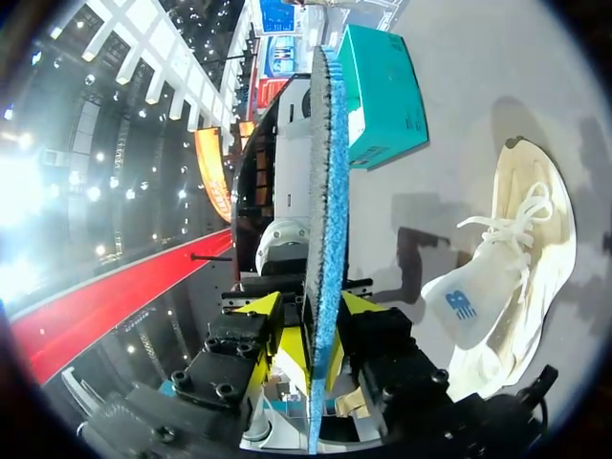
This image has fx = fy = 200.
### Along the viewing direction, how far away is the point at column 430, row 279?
Approx. 1.1 feet.

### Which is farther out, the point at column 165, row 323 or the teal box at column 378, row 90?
The point at column 165, row 323.

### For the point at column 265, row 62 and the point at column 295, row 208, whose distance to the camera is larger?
The point at column 265, row 62.

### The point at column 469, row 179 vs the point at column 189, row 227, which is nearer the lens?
The point at column 469, row 179.

